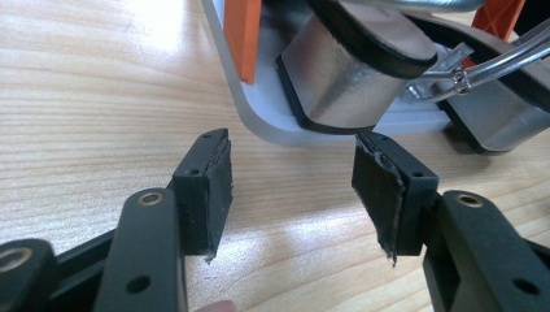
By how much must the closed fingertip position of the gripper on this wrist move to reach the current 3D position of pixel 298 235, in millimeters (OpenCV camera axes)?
(1, 33, 13)

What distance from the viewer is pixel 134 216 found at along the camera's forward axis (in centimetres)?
6.5

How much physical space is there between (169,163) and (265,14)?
12.4 centimetres

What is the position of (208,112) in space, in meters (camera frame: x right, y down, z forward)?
(-0.033, -0.021, 0.139)

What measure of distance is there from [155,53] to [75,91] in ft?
0.142

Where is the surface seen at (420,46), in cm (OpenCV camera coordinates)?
(6.2, -4.6, 11.8)

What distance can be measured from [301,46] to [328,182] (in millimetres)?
69

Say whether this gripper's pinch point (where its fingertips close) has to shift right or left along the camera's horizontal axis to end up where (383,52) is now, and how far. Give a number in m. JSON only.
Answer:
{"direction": "right", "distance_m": 0.031}

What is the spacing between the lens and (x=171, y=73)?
142 mm

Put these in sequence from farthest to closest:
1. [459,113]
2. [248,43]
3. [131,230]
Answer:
[459,113] > [248,43] > [131,230]

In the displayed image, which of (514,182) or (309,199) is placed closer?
(309,199)

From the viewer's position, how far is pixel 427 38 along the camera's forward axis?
126mm

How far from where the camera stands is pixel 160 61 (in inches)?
5.64

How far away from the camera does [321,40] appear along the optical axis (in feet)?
0.404

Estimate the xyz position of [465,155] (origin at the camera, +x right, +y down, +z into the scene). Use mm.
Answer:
(143, -1, 210)

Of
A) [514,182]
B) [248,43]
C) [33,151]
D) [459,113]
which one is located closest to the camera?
[33,151]

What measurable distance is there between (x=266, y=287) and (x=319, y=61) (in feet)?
0.318

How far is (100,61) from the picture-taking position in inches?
5.11

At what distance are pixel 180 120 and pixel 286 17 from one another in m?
0.114

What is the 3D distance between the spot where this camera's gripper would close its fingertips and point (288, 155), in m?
0.034

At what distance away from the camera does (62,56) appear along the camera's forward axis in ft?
0.406

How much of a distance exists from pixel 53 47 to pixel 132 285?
127 mm

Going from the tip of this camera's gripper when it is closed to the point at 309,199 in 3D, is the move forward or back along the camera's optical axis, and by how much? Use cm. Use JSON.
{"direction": "forward", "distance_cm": 2.5}

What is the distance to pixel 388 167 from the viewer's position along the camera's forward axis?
82mm

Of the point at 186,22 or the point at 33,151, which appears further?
the point at 186,22

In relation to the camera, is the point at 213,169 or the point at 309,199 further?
the point at 309,199

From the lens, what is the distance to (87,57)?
0.128m
